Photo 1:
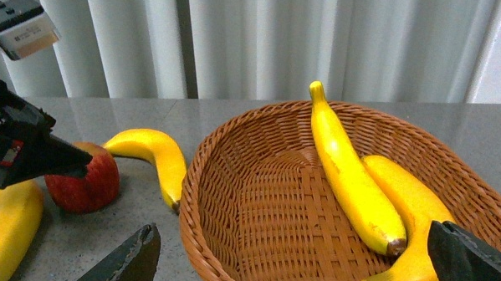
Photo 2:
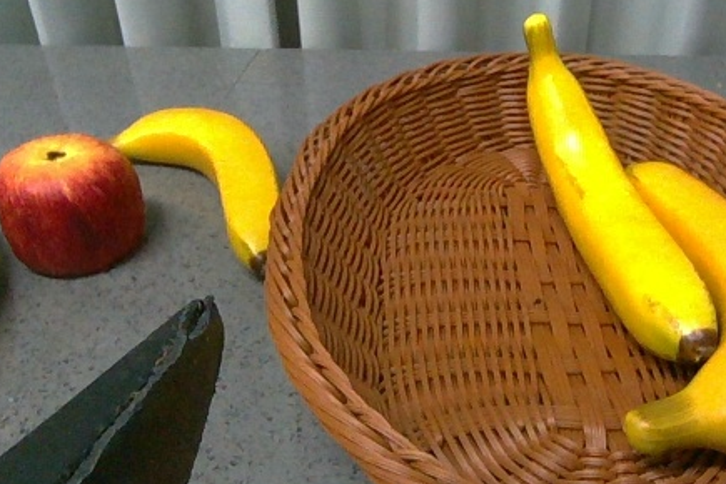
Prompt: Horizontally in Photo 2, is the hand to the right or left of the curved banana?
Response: left

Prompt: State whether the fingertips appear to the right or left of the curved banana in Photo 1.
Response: right

